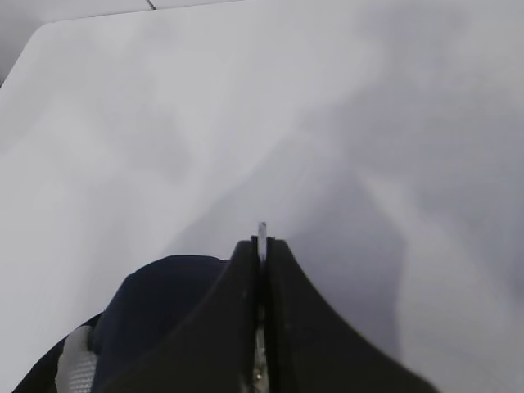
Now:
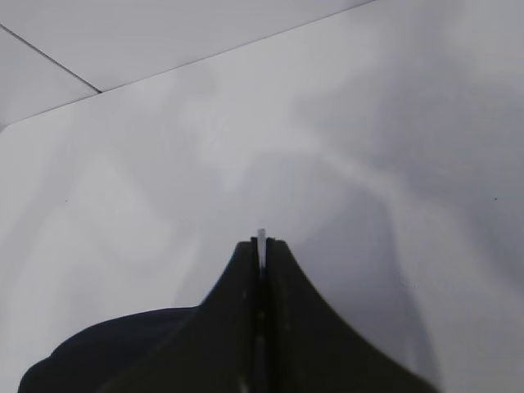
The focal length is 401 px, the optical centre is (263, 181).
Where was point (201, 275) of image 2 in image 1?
[245, 201]
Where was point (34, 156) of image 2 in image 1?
[78, 58]
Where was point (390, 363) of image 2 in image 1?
on the gripper
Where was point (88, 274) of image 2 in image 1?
[124, 180]
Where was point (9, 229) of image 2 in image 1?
[42, 123]
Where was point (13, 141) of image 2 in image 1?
[56, 38]
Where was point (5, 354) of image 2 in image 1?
[23, 240]
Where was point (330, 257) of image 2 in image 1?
[383, 207]
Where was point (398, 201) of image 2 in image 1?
[463, 167]
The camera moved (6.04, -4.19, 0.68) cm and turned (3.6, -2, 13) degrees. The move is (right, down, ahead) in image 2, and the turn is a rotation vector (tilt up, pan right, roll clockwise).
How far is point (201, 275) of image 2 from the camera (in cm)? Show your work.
In image 1: (245, 201)
Lens distortion: small
Corrected for the turn = (245, 201) rotated by (-3.6, 2, -13) degrees = (267, 228)
Parallax in x = 267 - 201 = 66 px
Pixels from centre = 267 - 263 = 4 px
Depth = (focal length * move right - pixels from centre * move ahead) / parallax = (401 * 6.04 - 4 * 0.68) / 66 = (2422.04 - 2.72) / 66 = 2419.32 / 66 = 36.7 cm
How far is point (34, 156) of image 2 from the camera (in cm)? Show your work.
In image 1: (78, 58)
Lens distortion: small
Corrected for the turn = (78, 58) rotated by (-3.6, 2, -13) degrees = (78, 128)
Parallax in x = 78 - 34 = 44 px
Pixels from centre = 78 - 263 = -185 px
Depth = (focal length * move right - pixels from centre * move ahead) / parallax = (401 * 6.04 - (-185) * 0.68) / 44 = (2422.04 - (-125.8)) / 44 = 2547.84 / 44 = 57.9 cm
